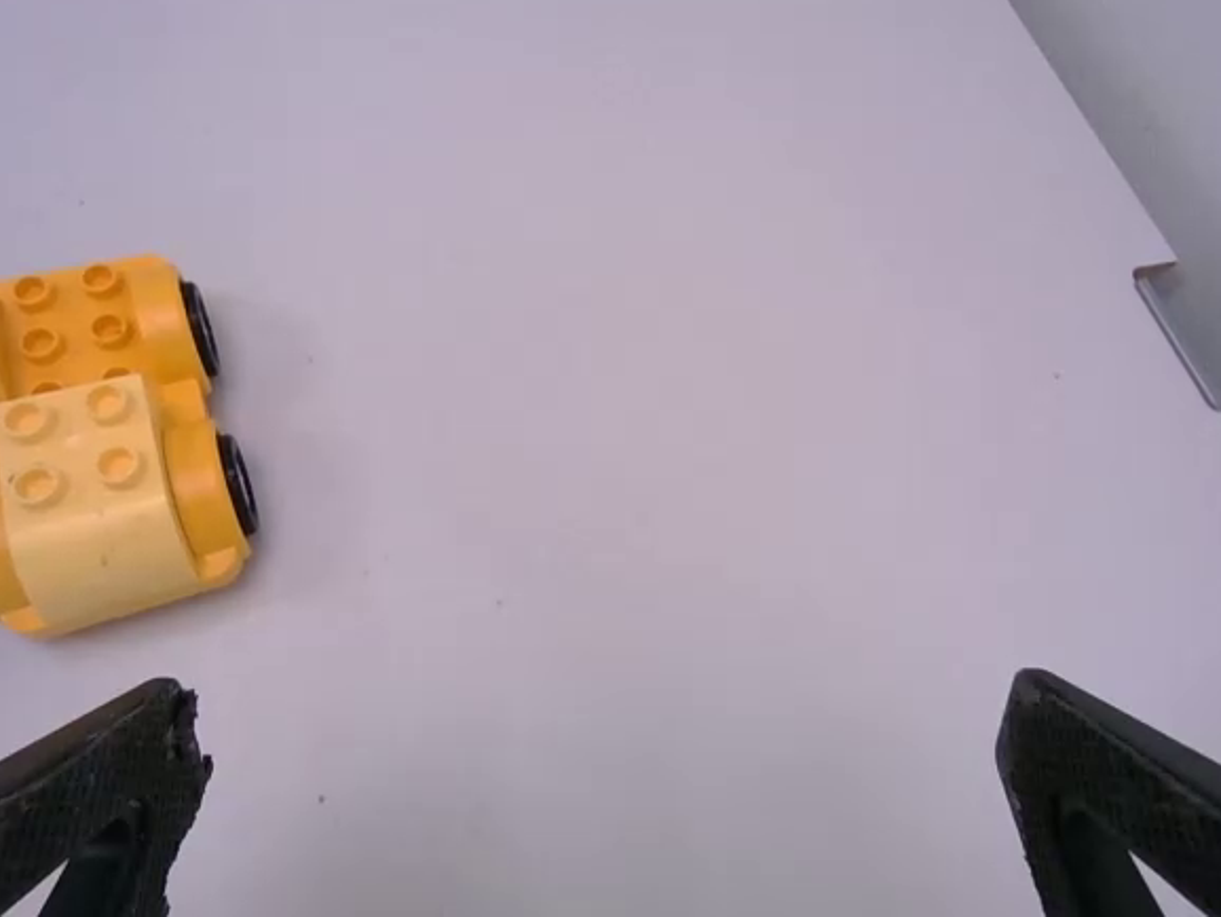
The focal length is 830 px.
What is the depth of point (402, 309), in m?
0.256
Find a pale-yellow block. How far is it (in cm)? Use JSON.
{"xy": [96, 548], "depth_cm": 17.7}
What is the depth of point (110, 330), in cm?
21.3
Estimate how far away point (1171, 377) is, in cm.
31.1
